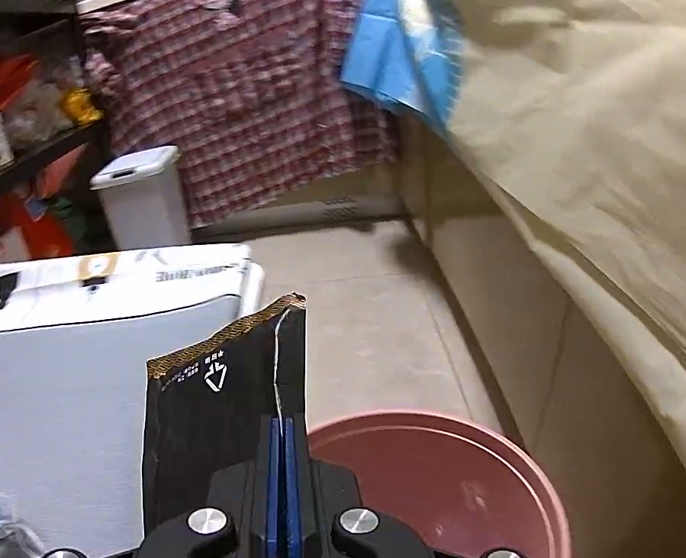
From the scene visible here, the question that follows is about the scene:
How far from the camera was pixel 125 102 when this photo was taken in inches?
45.56

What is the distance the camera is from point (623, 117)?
0.22m

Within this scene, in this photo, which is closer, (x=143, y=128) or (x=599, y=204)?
(x=599, y=204)

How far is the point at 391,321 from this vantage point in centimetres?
99.1

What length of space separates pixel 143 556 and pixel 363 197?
1.39 metres

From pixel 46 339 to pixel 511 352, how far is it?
0.58 metres

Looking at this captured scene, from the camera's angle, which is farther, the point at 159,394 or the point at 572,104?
the point at 572,104

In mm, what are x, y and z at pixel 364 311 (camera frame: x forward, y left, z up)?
(1032, -47, -71)

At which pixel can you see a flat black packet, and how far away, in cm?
(220, 420), 13.8 cm

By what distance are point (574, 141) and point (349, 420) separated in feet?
0.92

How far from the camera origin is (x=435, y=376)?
831 mm

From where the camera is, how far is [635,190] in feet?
0.73

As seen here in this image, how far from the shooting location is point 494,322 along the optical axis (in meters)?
0.66

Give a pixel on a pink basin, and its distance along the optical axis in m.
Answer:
(442, 488), 0.398 m

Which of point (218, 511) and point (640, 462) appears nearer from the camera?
point (218, 511)

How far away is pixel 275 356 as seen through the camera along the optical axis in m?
0.14

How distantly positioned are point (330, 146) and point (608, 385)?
1.05m

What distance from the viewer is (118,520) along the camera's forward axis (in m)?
0.25

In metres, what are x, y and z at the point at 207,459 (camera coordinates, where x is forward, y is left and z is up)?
(0.132, 0.041, -0.055)
